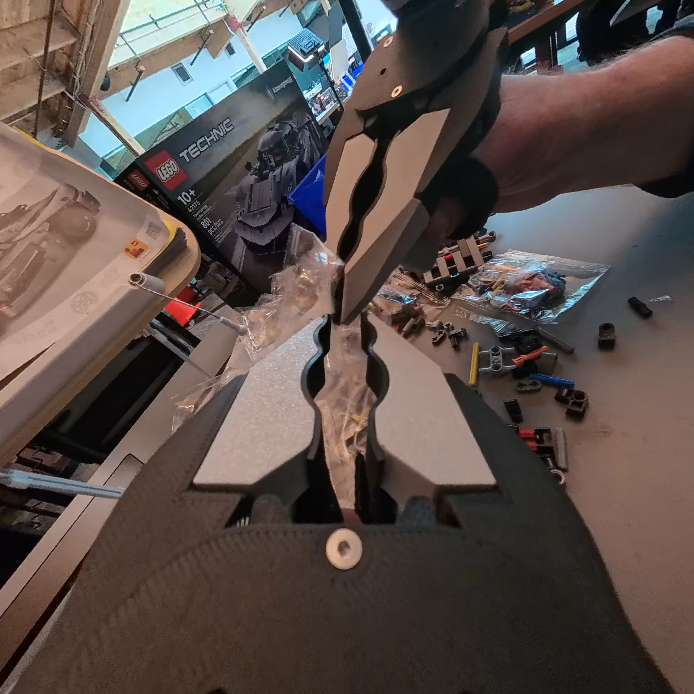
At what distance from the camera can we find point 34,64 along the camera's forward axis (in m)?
4.155

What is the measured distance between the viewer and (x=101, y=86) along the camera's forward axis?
499.2 cm

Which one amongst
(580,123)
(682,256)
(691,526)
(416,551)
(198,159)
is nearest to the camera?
(416,551)

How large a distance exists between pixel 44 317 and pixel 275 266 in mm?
355

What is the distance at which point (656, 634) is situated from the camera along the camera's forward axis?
0.112 meters

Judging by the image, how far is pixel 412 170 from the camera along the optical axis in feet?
0.417

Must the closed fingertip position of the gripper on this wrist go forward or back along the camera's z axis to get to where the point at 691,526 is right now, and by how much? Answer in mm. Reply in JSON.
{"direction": "back", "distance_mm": 27}

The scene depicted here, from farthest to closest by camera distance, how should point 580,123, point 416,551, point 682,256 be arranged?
point 682,256 > point 580,123 > point 416,551

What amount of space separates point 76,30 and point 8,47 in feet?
2.874

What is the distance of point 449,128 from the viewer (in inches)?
4.75

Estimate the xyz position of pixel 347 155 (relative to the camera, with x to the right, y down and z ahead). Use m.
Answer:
(0.000, -0.104, 0.159)

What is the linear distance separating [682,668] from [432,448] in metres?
0.140

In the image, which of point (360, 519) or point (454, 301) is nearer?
point (360, 519)

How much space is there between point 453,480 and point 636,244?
0.891 feet

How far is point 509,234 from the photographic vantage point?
0.993ft

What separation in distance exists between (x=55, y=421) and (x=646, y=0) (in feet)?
5.101

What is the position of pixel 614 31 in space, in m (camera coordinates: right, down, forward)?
(1.115, -1.314, 1.213)

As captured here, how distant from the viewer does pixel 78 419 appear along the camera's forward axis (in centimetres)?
100.8

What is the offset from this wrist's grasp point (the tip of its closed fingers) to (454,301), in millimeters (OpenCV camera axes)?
(104, -28, 130)

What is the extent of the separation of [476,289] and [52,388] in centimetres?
34.3

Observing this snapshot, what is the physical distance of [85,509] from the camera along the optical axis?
0.411m

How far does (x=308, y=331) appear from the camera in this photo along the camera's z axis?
0.383 feet

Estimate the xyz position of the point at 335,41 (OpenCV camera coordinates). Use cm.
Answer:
(-10.1, -272.3, 259.2)

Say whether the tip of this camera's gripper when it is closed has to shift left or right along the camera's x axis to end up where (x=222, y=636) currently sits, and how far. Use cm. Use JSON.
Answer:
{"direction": "left", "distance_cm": 1.7}

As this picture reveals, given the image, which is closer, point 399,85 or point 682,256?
point 399,85

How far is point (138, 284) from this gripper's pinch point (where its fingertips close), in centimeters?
18.8

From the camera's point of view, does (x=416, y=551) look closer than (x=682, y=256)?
Yes
